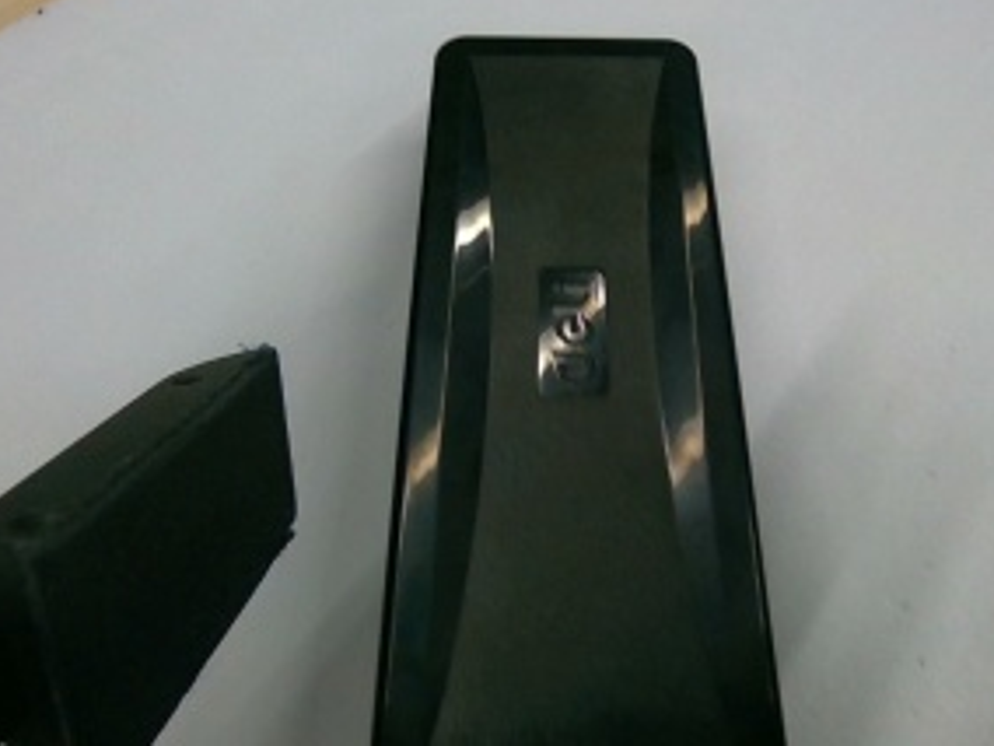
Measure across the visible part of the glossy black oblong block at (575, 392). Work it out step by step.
Real size ≈ 5.0 cm
Opposite edges: (404, 392), (736, 392)
Size in the image = 736 - 404 = 332 px
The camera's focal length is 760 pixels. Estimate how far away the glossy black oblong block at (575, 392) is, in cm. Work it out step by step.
Depth = focal length · real size / size in the image = 760 · 5.0 / 332 = 11.4 cm
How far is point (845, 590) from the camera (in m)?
0.131
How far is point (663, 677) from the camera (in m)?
0.097
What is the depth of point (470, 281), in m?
0.122
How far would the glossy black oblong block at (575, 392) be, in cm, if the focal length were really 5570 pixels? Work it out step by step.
Depth = focal length · real size / size in the image = 5570 · 5.0 / 332 = 83.9 cm
